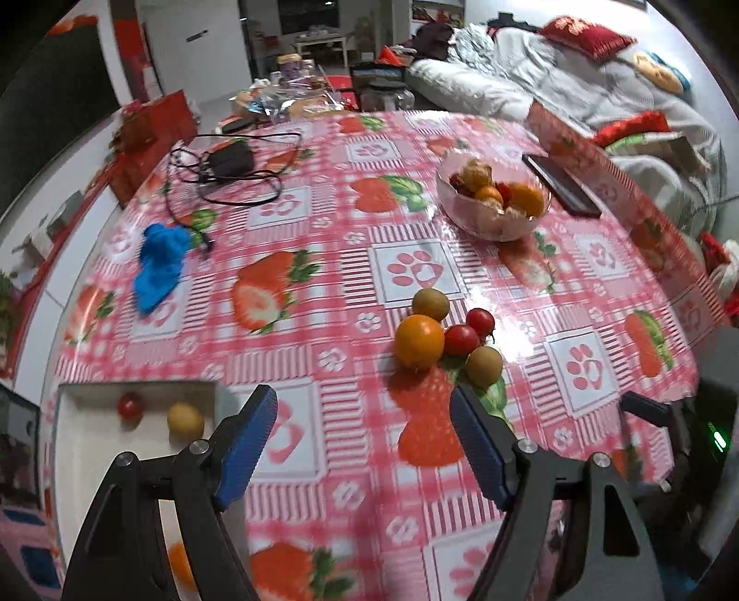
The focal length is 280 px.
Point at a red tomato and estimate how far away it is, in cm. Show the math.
Location: (460, 339)
Opposite edges: (461, 356), (462, 324)
Apparent size = √((462 - 461)² + (356 - 324)²) = 32 px
Physical size ≈ 2.2 cm
Depth = focal length · physical size / apparent size = 280 · 2.2 / 32 = 19.2 cm
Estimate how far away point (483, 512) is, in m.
0.137
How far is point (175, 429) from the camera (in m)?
0.153
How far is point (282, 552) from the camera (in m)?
0.128
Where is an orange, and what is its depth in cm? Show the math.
Location: (419, 336)
Opposite edges: (416, 368), (422, 315)
Apparent size = √((422 - 416)² + (368 - 315)²) = 53 px
Physical size ≈ 3.5 cm
Depth = focal length · physical size / apparent size = 280 · 3.5 / 53 = 18.5 cm
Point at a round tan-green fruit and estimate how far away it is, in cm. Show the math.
Location: (432, 303)
Opposite edges: (413, 297), (448, 309)
Apparent size = √((448 - 413)² + (309 - 297)²) = 37 px
Physical size ≈ 2.8 cm
Depth = focal length · physical size / apparent size = 280 · 2.8 / 37 = 21.2 cm
